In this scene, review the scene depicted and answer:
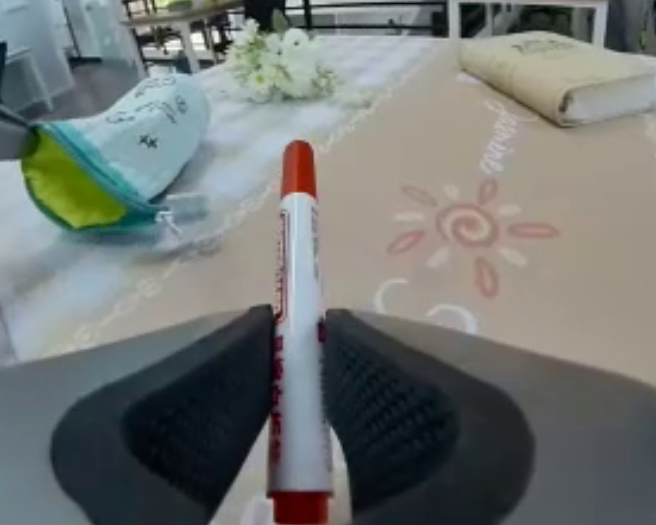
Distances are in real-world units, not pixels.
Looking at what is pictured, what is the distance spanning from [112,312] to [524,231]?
0.886ft

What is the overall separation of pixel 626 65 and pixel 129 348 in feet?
1.65

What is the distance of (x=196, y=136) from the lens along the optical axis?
0.32 meters

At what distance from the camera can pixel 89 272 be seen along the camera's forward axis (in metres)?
0.24

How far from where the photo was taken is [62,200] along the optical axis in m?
0.24

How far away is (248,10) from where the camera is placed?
2039 millimetres

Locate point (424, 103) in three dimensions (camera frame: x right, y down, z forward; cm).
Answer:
(11.9, -18.2, 39.1)

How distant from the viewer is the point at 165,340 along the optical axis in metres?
0.09

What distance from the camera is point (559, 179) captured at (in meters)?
0.26

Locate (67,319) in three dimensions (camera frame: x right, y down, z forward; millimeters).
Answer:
(-166, 48, 210)

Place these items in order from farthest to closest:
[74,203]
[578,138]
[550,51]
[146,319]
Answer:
[550,51], [578,138], [74,203], [146,319]

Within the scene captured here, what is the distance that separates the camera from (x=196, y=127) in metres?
0.32

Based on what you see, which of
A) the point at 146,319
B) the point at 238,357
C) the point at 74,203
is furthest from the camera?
the point at 74,203

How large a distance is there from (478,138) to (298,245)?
0.885 ft

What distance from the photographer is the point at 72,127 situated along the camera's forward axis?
0.23m

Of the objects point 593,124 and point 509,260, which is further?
point 593,124

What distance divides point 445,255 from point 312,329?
13.5 cm

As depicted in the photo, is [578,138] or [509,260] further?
[578,138]

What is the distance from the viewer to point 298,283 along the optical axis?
0.404 feet

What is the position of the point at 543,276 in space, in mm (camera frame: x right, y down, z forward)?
(125, 14, 204)

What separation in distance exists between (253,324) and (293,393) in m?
0.03

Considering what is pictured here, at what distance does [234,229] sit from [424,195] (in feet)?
0.48
